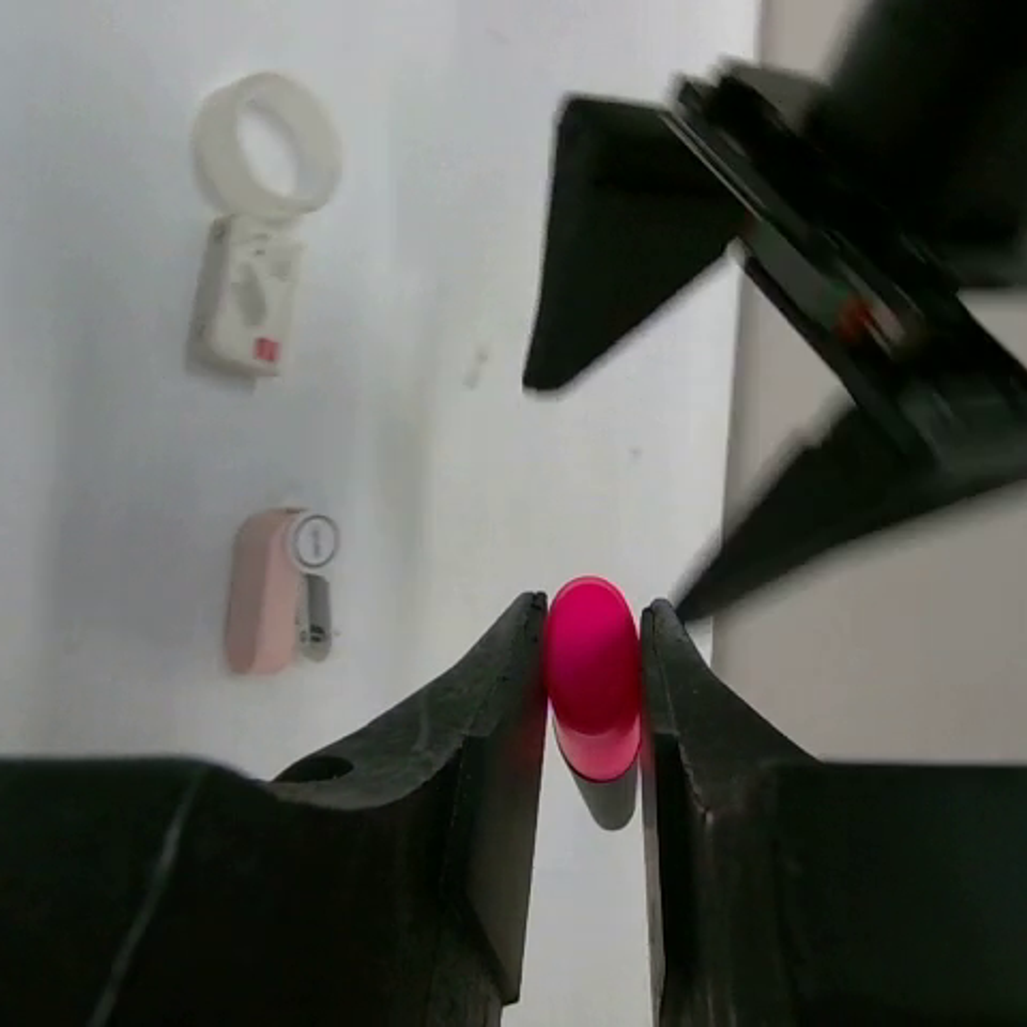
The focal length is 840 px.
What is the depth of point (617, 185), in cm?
22.1
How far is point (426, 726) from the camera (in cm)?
8.8
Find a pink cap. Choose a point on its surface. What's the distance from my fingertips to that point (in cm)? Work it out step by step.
Where the fingertips would meet: pixel (593, 615), depth ~ 14.9 cm
Pink cap: pixel (591, 657), depth ~ 11.2 cm
Forward = object depth - fingertip depth = 11.2 - 14.9 = -3.7 cm
Right of the fingertips ~ 0.1 cm
Down from the fingertips ~ 0.1 cm
Distance = sqrt(forward**2 + right**2 + down**2) = sqrt((-3.7)**2 + 0.1**2 + 0.1**2) = 3.7 cm
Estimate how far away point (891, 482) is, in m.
0.161
